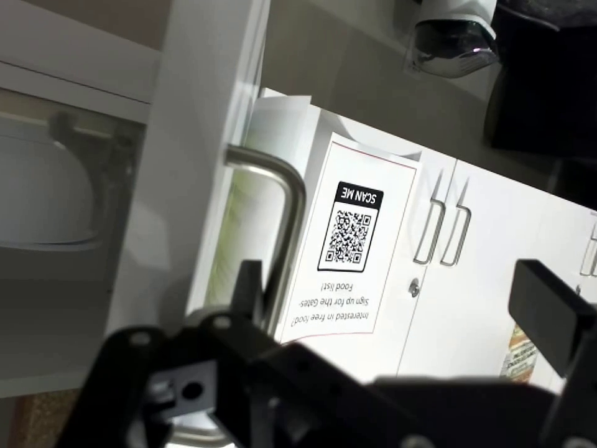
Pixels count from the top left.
Q: Is it the case that the surface at 412,190 is closer to the camera than the surface at 453,96?
A: yes
Q: What's the z-distance of the surface at 62,372 from the camera? A rough figure will do. Answer in a sentence.
A: The distance from the camera to the surface at 62,372 is 16 inches.
Q: In this picture, how far from the camera is the surface at 440,406? A rough figure will do. Answer in a sentence.
A: The distance between the lens and the surface at 440,406 is 4 inches.
Q: Camera-wise, the surface at 588,262 or the surface at 28,161, which is closer? Answer in a sentence.
A: Depth-wise, of the surface at 588,262 and the surface at 28,161, the nearer is the surface at 28,161.
Q: How much is the distance from the surface at 435,337 to the surface at 412,190? A rough figure will do. Answer in a sentence.
A: The direct distance between the surface at 435,337 and the surface at 412,190 works out to 12 inches.
Q: Could you tell me how far apart the surface at 62,372 and the surface at 28,161 really are? A rough figure will do. Answer in a sentence.
A: The real-world distance between the surface at 62,372 and the surface at 28,161 is approximately 7 inches.
Q: Does the surface at 435,337 lie beyond 70 inches of the camera?
A: no
